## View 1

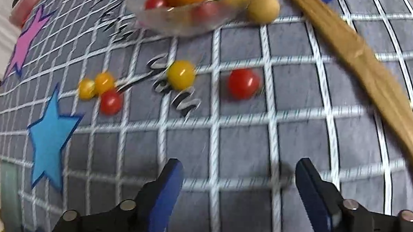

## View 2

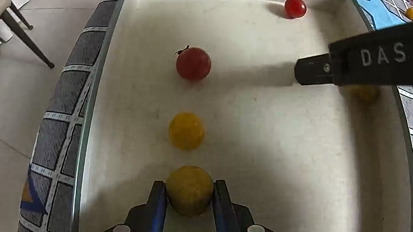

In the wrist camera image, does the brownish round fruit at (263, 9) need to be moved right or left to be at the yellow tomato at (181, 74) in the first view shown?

Left.

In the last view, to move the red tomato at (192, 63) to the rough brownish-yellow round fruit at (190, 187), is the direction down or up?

Down.

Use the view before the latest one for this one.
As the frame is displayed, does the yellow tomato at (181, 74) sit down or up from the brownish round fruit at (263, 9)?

Down.

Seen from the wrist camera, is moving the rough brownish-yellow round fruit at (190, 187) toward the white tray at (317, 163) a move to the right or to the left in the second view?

Right.

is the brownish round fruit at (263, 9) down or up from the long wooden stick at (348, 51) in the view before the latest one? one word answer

Up.

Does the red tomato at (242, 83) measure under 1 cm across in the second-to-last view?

Nope.

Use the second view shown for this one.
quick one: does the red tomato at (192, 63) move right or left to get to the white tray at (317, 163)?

Right.

